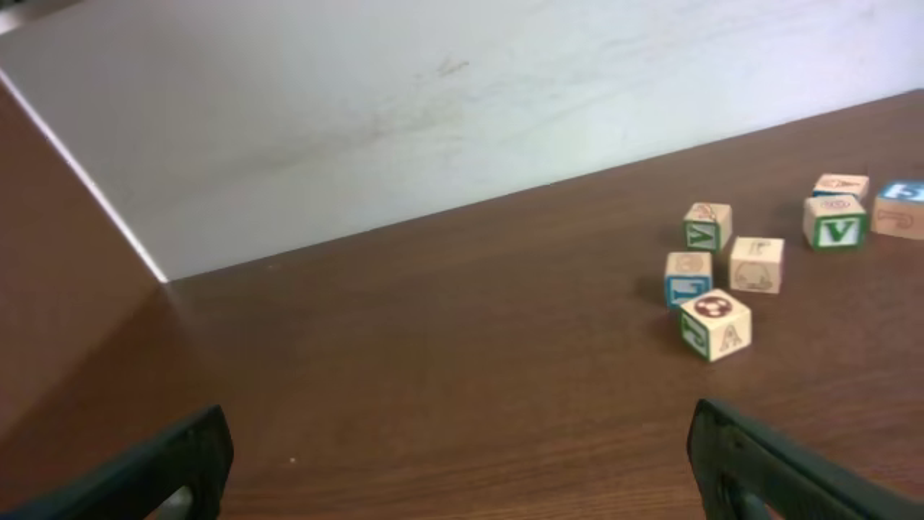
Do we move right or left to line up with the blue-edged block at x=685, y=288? right
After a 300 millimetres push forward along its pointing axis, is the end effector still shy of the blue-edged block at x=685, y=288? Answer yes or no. no
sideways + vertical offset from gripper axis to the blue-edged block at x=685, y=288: right by 162 millimetres / down by 96 millimetres
